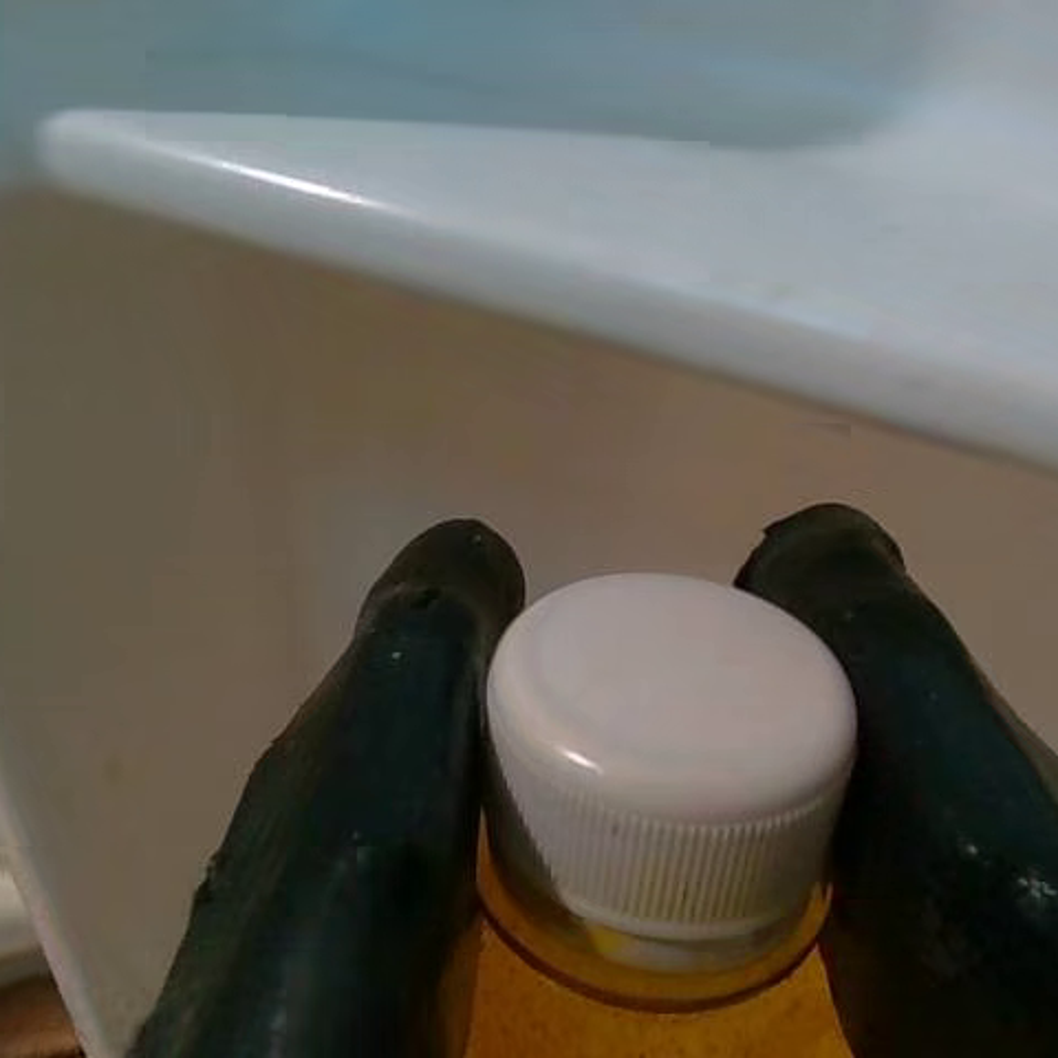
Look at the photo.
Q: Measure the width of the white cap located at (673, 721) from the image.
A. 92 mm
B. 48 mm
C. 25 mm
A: C.
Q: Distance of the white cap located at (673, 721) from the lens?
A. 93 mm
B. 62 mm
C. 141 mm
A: B.
